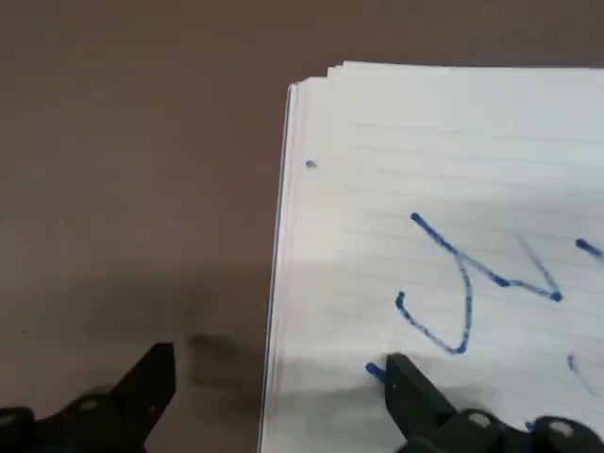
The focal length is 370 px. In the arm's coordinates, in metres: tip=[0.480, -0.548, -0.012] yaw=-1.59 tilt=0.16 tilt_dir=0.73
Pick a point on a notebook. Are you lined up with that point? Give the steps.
Notebook: at (439, 241)
Going straight down, the gripper lands at: (284, 350)
Error right in the image ≈ 0.061 m
Error up in the image ≈ 0.047 m
Image right, in the arm's axes = (cos(yaw), sin(yaw)) = (cos(-1.59), sin(-1.59)) = (-0.019, -1.000)
Image up, in the arm's axes = (-sin(yaw), cos(yaw)) = (1.000, -0.019)
Move = error right · image right + error up · image up = 0.061 · (-0.019, -1.000) + 0.047 · (1.000, -0.019) = (0.046, -0.062) m
Goal = tip + move = (0.480, -0.548) + (0.046, -0.062) = (0.526, -0.610) m
Length of the move = √(0.046² + (-0.062)²) = 0.077 m
Lined up (within 0.02 m)? 0.077 ≥ 0.02, so no
